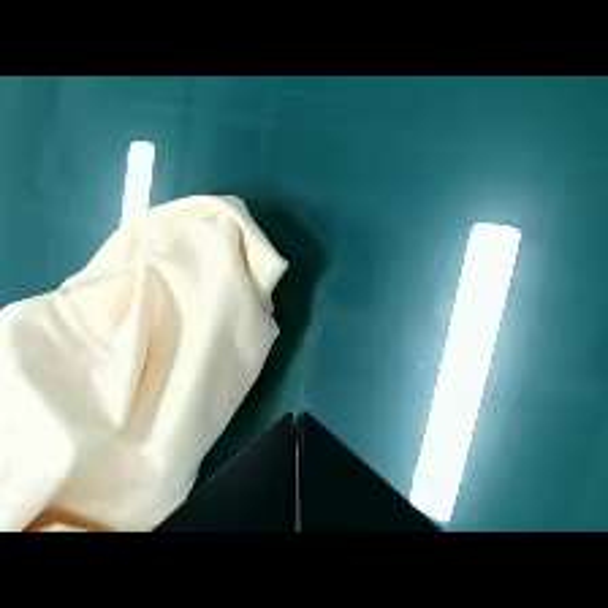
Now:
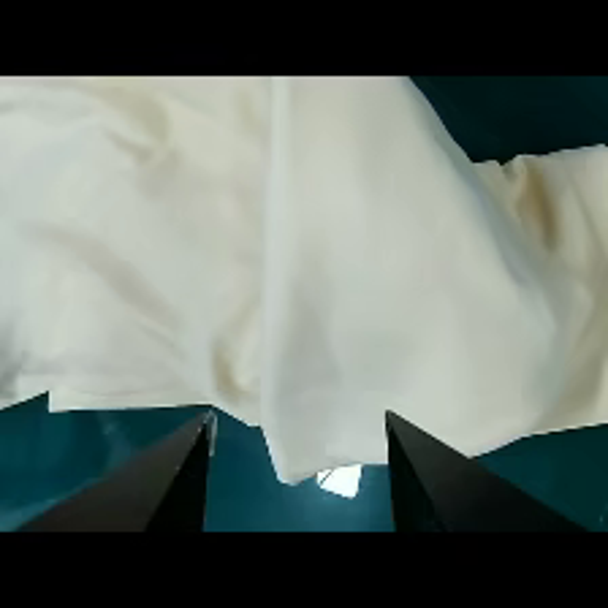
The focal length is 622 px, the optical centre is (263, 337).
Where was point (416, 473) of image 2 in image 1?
on the gripper
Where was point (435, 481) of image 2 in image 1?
on the gripper
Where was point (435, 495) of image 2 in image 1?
on the gripper
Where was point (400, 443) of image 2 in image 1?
on the gripper
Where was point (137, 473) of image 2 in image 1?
on the gripper
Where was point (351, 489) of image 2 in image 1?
out of view
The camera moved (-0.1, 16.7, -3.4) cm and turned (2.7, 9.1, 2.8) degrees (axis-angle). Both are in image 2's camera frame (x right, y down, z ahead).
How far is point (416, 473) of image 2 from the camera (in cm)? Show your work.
In image 1: it moves with the camera, so can't triangulate
Estimated depth: about 13.1 cm
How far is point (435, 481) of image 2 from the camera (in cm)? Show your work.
In image 1: it moves with the camera, so can't triangulate
Estimated depth: about 12.2 cm
